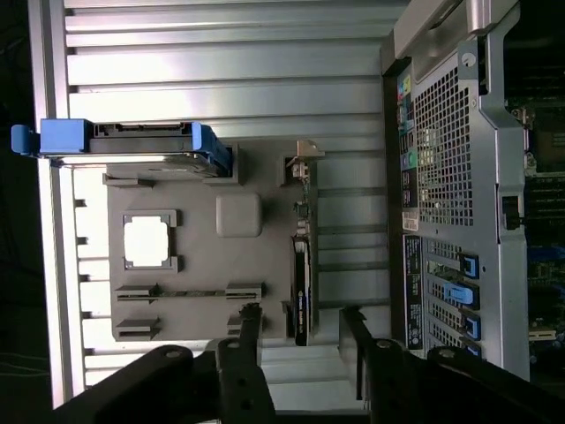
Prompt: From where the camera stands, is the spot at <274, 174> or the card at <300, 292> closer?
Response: The card at <300, 292>

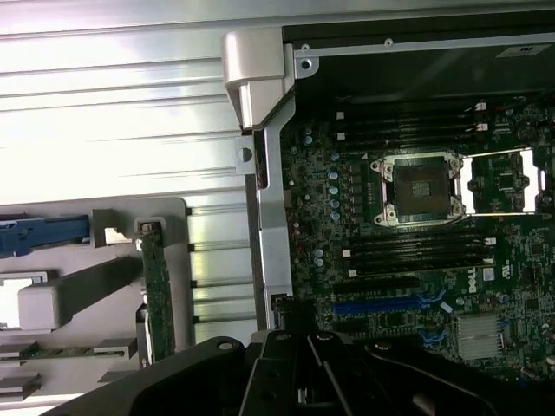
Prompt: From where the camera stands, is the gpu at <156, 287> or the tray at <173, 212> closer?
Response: The gpu

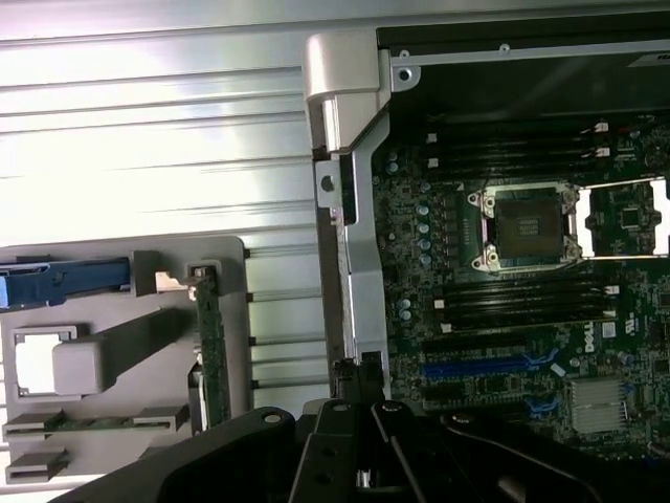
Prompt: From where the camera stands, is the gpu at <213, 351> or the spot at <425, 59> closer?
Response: The spot at <425, 59>

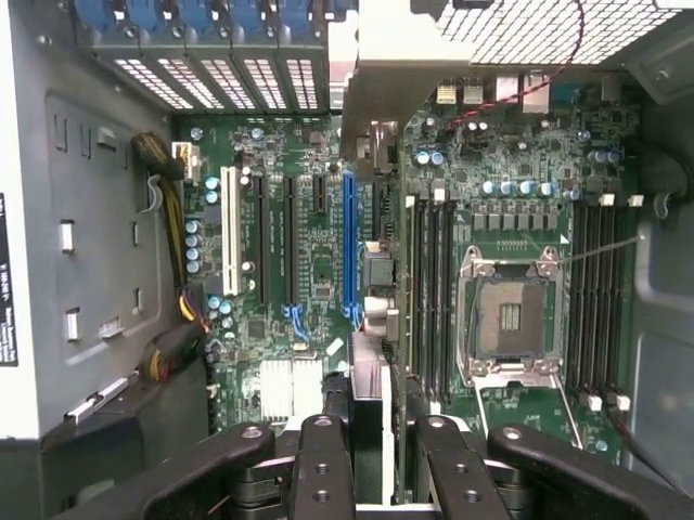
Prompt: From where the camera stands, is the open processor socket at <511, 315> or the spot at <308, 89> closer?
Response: The spot at <308, 89>

